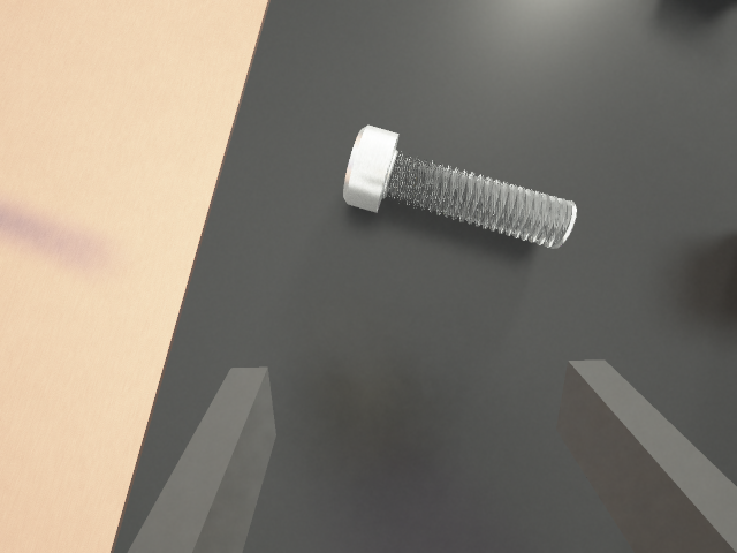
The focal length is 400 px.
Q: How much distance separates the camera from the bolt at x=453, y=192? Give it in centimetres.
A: 15cm.
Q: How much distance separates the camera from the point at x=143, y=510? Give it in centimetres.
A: 15cm.
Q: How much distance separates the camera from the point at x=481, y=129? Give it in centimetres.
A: 18cm.
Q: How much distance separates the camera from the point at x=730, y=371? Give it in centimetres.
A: 16cm.
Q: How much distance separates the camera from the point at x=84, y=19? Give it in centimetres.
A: 87cm.
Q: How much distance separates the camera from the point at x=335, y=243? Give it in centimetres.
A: 17cm.
